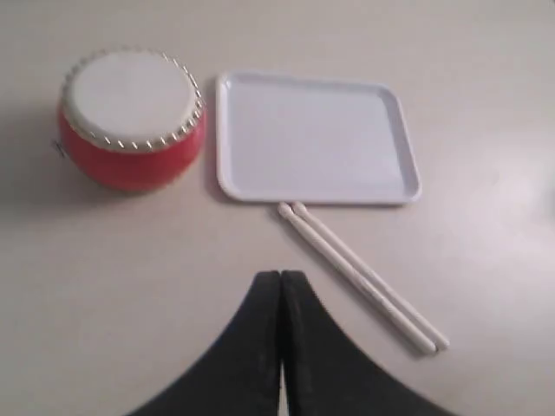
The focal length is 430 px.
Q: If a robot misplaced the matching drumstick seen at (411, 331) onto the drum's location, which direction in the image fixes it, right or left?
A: right
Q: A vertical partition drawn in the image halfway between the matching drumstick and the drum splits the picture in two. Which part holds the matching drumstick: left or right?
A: right
